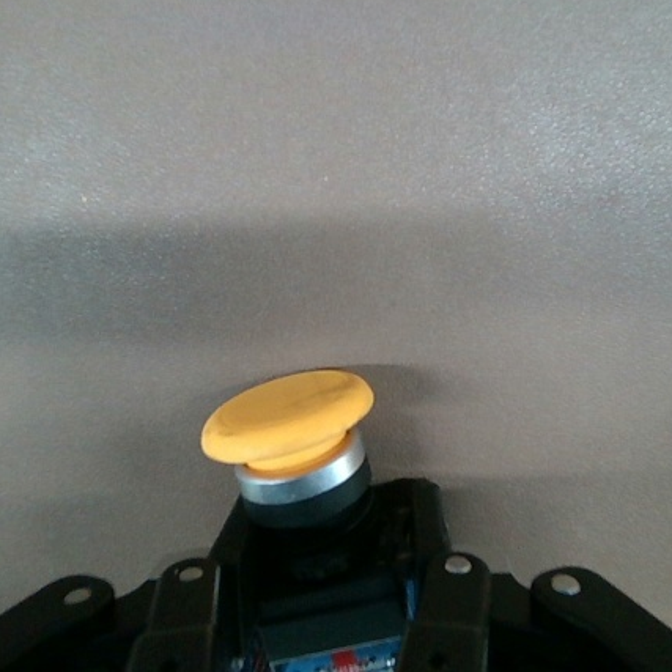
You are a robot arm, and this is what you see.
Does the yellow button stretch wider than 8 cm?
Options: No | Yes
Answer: No
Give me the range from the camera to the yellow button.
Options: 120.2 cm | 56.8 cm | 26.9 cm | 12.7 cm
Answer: 12.7 cm
